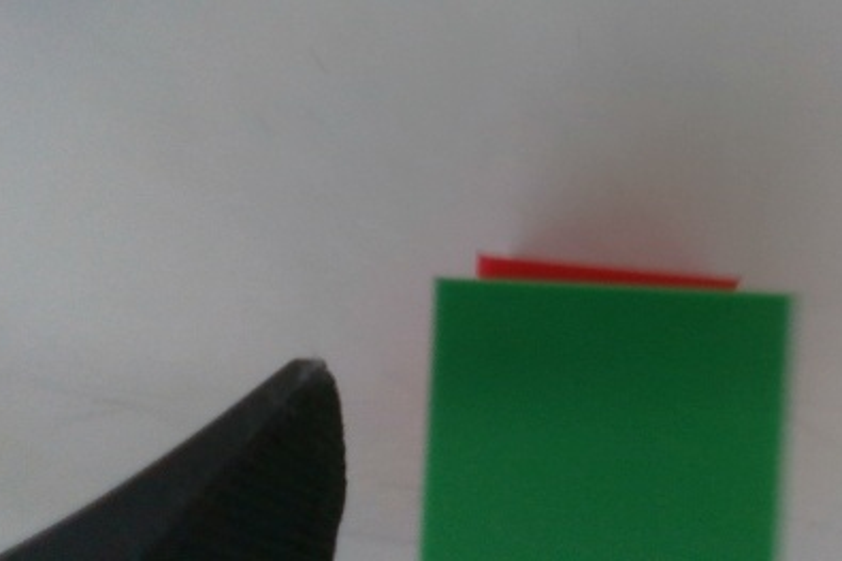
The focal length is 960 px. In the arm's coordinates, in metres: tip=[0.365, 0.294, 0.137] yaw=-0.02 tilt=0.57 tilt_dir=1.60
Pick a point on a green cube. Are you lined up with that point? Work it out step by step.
Green cube: pixel (606, 410)
Spot straight below the gripper: (624, 435)
Error right in the picture ≈ -0.002 m
Error up in the picture ≈ 0.003 m
Picture right, in the arm's axes = (cos(yaw), sin(yaw)) = (cos(-0.02), sin(-0.02)) = (1.000, -0.020)
Picture up, in the arm's axes = (-sin(yaw), cos(yaw)) = (0.020, 1.000)
Move = error right · picture right + error up · picture up = -0.002 · (1.000, -0.020) + 0.003 · (0.020, 1.000) = (-0.002, 0.003) m
Target = tip + move = (0.365, 0.294) + (-0.002, 0.003) = (0.363, 0.297) m
Length of the move = √((-0.002)² + 0.003²) = 0.004 m
Lined up (within 0.02 m)? 0.004 < 0.02, so yes
